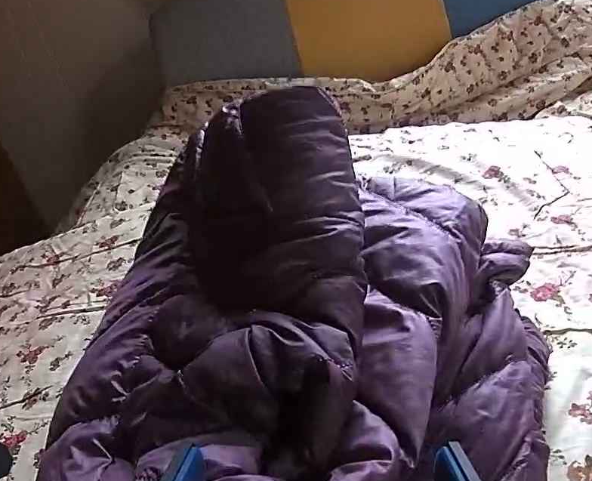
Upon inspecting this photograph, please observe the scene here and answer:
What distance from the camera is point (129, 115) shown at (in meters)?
1.566

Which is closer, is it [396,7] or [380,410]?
[380,410]

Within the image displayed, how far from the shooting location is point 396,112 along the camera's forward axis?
1.054 meters

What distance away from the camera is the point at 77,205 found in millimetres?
1015

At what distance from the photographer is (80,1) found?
4.365 feet

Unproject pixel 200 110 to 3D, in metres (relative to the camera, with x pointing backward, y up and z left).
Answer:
(-1.160, 0.342, 0.243)

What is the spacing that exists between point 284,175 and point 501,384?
14.6 cm

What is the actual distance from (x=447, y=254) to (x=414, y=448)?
4.02 inches

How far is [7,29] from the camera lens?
1.385 metres

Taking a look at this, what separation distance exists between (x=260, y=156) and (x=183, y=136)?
94.5 cm

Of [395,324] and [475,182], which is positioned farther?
[475,182]

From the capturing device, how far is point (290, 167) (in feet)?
0.741

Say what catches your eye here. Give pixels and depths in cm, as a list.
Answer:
- striped headboard (362, 7): 104.5 cm
- purple puffer jacket (294, 377): 17.0 cm

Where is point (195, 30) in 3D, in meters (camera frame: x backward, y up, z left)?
(-1.131, 0.566, 0.263)

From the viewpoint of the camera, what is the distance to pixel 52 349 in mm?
439

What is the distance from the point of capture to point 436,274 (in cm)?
21.6

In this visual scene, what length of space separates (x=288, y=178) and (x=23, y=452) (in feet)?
1.053

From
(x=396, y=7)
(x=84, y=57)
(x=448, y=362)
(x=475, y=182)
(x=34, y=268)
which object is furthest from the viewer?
(x=84, y=57)
